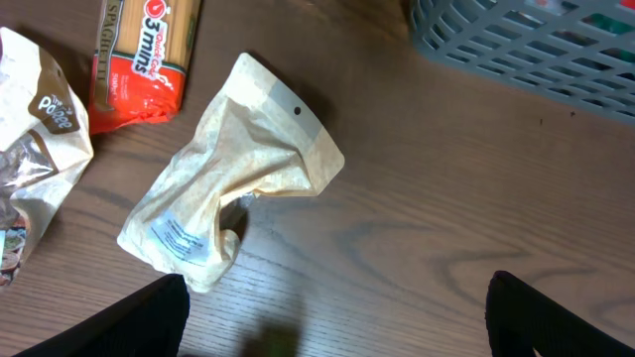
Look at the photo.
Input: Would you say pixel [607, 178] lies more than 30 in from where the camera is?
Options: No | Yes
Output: No
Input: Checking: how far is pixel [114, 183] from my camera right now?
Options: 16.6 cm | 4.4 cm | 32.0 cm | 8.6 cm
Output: 32.0 cm
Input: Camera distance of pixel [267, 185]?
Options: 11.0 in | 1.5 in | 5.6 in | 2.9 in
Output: 11.0 in
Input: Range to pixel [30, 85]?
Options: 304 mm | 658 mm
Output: 304 mm
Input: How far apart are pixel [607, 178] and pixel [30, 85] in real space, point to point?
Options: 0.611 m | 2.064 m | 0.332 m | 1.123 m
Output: 0.611 m
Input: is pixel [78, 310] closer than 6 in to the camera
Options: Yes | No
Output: No
